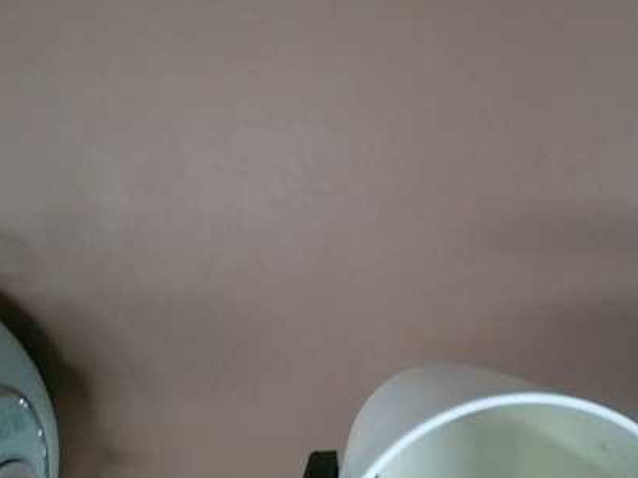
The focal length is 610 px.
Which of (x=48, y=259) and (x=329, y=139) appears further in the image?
(x=48, y=259)

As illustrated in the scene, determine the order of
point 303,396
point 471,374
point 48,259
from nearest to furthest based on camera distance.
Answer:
point 471,374 → point 303,396 → point 48,259

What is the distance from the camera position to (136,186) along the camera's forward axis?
17.22 inches

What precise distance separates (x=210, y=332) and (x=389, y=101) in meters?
0.198

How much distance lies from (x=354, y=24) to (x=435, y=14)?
52 mm

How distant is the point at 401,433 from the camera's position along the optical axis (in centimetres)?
12.7

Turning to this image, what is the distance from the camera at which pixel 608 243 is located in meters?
0.378

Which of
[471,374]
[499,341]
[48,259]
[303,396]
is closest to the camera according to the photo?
[471,374]

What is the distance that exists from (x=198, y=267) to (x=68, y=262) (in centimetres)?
9.5

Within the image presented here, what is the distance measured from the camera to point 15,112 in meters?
0.452

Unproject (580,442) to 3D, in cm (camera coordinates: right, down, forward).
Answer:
(8.0, 6.2, 17.6)

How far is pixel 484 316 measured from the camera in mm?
395

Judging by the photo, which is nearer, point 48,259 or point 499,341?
point 499,341

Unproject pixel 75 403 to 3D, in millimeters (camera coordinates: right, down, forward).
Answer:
(-176, 120, 455)

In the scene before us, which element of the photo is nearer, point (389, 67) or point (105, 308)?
point (389, 67)

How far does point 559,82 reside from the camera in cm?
38.0

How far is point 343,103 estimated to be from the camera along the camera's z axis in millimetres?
407

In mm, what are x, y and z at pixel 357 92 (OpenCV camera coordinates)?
(26, -95, 405)

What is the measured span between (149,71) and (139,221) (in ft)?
0.332

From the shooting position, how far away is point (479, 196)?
1.287 feet

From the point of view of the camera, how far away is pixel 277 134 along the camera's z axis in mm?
416

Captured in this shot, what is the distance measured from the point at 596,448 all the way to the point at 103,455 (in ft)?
1.255

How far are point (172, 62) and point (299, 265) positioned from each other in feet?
0.526
